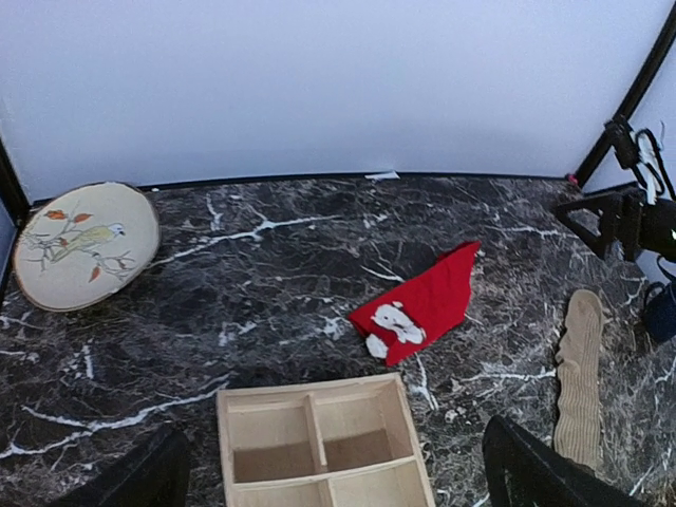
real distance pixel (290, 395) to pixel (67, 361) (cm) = 23.8
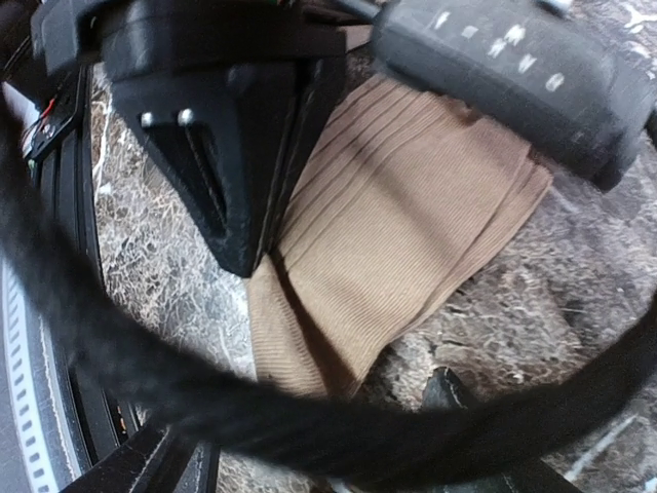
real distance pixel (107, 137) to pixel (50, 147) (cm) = 9.0
